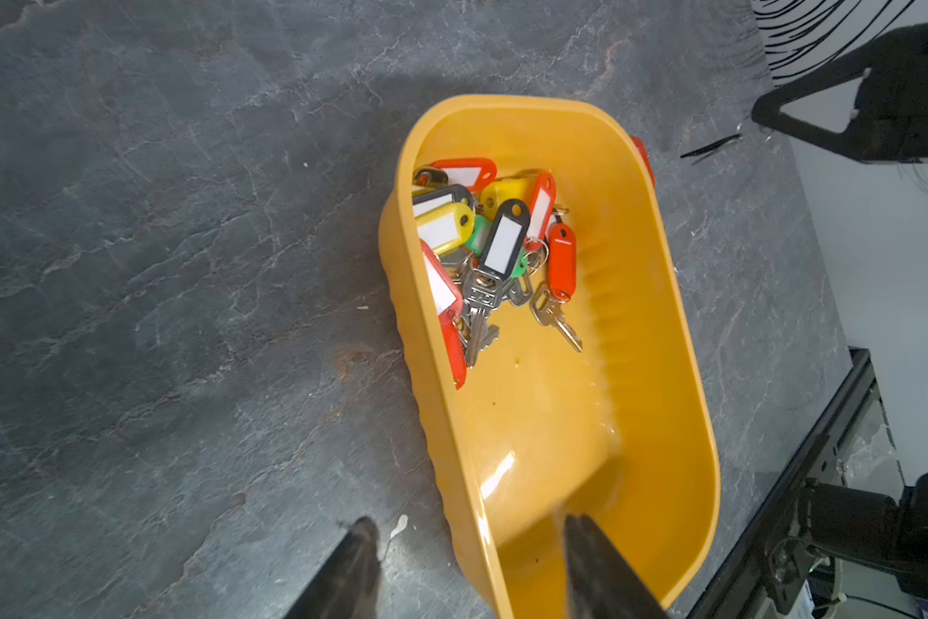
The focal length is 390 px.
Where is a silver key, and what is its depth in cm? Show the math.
Position in the image: (543, 307)
Opposite edges: (535, 292), (577, 351)
Size in the image = √((577 - 535)² + (351 - 292)²) = 72 px
Actual size ≈ 4.9 cm
Distance = focal length · actual size / size in the image = 390 · 4.9 / 72 = 26.5 cm
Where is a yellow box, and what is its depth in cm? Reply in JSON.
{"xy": [563, 431], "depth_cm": 25.7}
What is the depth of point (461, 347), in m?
0.214
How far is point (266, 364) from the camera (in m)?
0.177
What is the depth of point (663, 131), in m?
0.366
